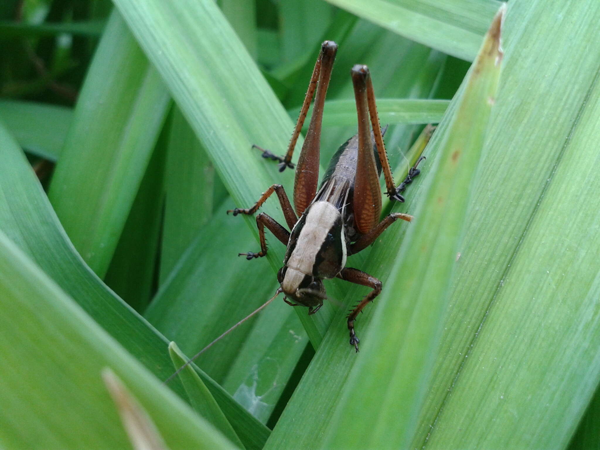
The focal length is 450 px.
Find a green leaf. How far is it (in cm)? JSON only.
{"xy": [108, 145], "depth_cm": 4.5}
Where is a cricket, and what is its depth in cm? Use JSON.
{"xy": [333, 202], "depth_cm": 4.9}
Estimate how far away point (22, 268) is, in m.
0.02
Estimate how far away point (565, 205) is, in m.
0.04
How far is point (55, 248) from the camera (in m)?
0.04
